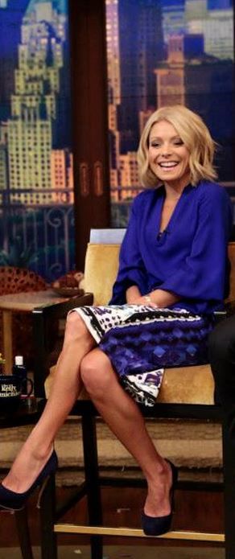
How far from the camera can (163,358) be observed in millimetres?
2750

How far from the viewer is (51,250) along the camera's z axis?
6.77 metres

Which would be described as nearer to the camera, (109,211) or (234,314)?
(234,314)

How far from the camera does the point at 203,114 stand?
21.7ft

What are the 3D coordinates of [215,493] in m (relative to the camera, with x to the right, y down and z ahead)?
(0.35, 0.77, 3.78)

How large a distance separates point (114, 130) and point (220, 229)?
3.92 m

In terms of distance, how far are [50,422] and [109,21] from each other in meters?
4.47

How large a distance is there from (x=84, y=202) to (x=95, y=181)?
0.50 ft

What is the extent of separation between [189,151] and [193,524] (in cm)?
126

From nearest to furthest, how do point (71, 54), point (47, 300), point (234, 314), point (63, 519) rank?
1. point (234, 314)
2. point (63, 519)
3. point (47, 300)
4. point (71, 54)

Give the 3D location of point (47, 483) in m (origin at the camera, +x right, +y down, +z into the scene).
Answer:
(-0.19, 0.54, 2.78)

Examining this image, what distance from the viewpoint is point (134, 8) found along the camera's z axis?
6676mm

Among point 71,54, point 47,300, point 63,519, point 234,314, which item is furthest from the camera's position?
point 71,54

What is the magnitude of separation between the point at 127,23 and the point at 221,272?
4.13m

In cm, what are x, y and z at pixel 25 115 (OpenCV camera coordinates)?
(-60, -106, 677)

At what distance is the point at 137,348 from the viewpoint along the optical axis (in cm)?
274

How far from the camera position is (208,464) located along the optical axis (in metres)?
3.93

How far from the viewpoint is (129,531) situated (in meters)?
2.69

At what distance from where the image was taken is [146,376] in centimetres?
268

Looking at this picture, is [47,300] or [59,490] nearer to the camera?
[59,490]

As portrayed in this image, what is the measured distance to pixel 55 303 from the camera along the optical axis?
292 centimetres

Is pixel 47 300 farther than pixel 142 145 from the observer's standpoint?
Yes

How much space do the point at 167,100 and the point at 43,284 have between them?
5.28 feet
